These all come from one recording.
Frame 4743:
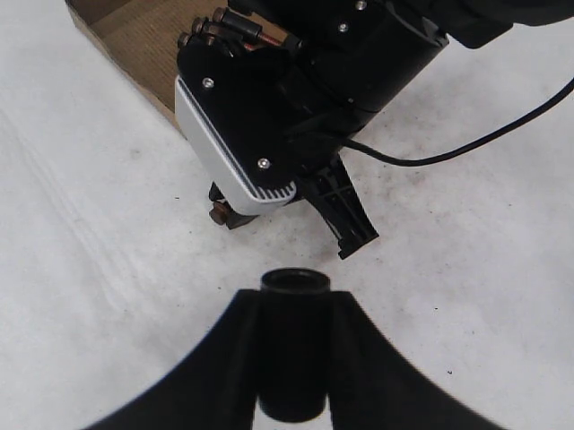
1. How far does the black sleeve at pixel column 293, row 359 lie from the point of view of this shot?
10.6 cm.
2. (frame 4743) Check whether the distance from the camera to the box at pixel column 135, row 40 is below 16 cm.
Nope.
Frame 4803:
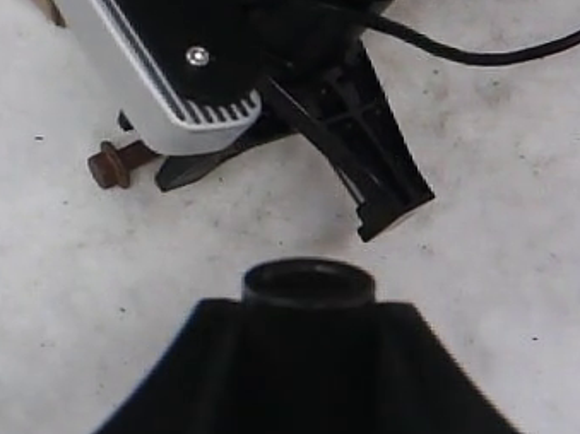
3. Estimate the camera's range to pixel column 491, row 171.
36.8 cm.
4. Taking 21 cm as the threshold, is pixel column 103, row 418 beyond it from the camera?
Yep.
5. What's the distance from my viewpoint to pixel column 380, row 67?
37.3 cm.
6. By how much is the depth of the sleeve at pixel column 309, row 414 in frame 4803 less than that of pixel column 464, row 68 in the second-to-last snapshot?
33.0 cm.
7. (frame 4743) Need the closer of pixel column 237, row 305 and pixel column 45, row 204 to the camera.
Pixel column 237, row 305.
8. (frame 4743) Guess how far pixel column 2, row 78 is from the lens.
35.4 cm.
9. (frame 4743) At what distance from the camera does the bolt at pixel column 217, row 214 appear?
32.2 cm.
